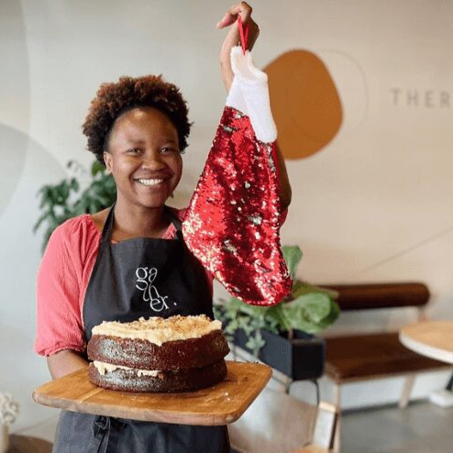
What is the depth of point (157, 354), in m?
1.19
